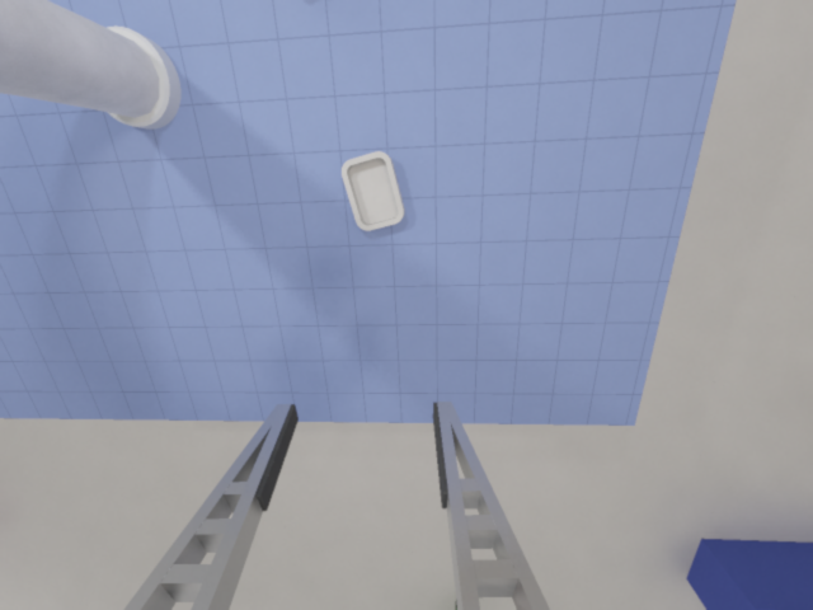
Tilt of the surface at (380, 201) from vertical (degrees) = 90
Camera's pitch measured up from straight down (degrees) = 20
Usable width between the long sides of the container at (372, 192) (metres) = 0.045
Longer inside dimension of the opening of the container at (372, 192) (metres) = 0.066
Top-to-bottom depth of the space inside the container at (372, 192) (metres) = 0.015
